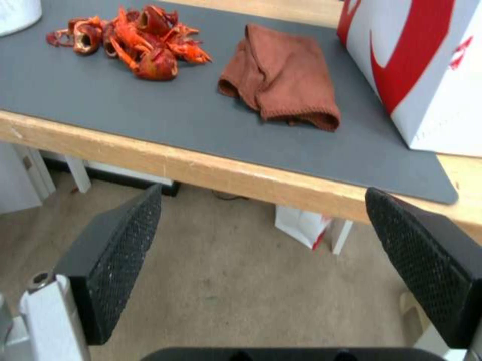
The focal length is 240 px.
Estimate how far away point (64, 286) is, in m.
0.066
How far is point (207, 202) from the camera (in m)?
1.173
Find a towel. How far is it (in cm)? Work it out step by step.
Pixel: (281, 74)
Edges: (227, 64), (334, 90)
Apparent size = sqrt((334 - 227)^2 + (90 - 64)^2) = 110 px
Real size ≈ 13.1 cm
Depth = focal length * real size / apparent size = 240 * 13.1 / 110 = 28.6 cm
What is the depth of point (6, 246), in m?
0.966
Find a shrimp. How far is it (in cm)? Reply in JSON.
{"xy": [135, 39], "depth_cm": 30.1}
